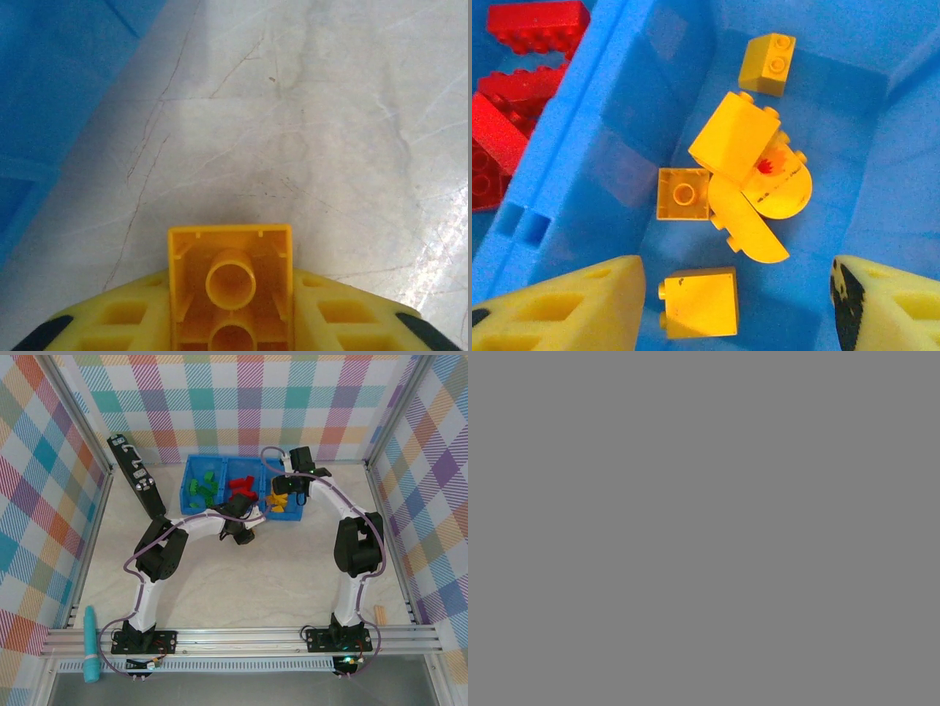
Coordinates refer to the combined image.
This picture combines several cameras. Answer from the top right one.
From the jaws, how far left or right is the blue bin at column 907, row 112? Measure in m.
0.098 m to the right

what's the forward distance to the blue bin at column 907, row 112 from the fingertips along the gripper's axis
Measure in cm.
11.2 cm

